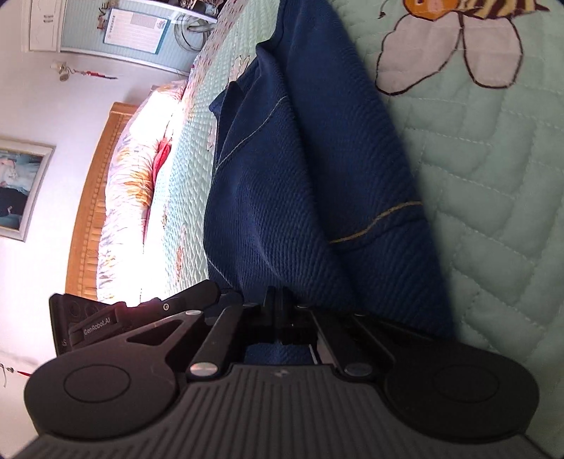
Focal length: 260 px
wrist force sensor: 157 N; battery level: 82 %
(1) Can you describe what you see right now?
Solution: I see a tilted view of a bedroom, with dark blue fabric lying on a pale green quilted bed, a wooden headboard, pillows, a framed picture on the wall and my black gripper in the foreground.
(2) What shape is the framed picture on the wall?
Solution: The framed picture is rectangular.
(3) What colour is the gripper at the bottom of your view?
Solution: The gripper is black.
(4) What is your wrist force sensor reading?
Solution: My wrist force sensor reads 157 N.
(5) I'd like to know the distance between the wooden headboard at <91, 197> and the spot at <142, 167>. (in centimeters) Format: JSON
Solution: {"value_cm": 51.8}
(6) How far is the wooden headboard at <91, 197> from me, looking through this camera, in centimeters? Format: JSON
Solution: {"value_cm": 128.5}
